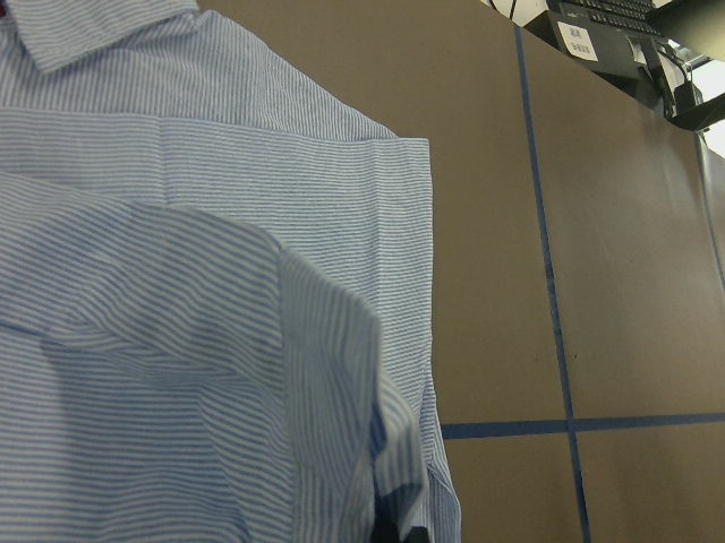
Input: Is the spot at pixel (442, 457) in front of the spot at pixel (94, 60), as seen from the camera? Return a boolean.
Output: False
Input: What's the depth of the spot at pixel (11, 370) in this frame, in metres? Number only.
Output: 0.211
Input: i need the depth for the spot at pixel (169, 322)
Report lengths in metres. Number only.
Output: 0.220
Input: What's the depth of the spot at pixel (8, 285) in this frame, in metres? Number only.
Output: 0.214
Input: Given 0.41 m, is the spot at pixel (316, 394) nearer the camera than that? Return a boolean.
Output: True
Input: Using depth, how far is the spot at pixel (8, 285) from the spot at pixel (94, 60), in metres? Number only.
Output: 0.122
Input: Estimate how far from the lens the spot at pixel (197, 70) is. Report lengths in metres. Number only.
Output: 0.298
